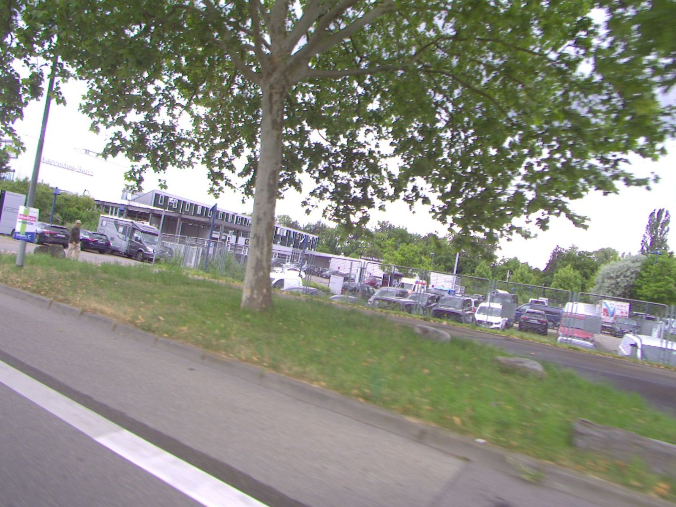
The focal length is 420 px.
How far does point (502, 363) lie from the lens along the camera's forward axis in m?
6.80

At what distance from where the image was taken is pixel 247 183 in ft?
44.3

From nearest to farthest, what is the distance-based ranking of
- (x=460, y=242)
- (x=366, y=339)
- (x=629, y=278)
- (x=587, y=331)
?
(x=366, y=339)
(x=460, y=242)
(x=587, y=331)
(x=629, y=278)

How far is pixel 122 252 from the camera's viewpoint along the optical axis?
104ft

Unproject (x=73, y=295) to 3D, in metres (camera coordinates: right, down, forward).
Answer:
(-4.94, 0.77, 7.86)

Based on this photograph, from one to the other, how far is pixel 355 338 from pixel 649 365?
8.70 meters

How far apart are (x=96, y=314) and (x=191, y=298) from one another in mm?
2233

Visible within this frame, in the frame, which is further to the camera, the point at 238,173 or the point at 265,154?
the point at 238,173

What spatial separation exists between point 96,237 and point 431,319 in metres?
25.7

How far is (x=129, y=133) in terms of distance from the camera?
477 inches

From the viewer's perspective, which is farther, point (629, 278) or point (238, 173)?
point (629, 278)

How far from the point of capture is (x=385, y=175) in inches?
497

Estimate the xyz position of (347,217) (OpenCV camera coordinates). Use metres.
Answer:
(0.28, -1.00, 12.14)

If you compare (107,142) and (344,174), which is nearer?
(107,142)

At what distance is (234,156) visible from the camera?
1275 centimetres

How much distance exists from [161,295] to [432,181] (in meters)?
7.54

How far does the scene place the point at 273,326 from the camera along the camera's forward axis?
722 cm

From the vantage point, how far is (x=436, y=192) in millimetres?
12374

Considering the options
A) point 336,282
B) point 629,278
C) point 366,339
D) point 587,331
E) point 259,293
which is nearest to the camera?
point 366,339

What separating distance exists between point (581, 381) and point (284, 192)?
908 cm

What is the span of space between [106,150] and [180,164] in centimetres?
273

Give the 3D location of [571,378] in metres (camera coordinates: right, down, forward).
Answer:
(3.72, 1.92, 6.54)

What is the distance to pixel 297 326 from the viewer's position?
7.51 metres
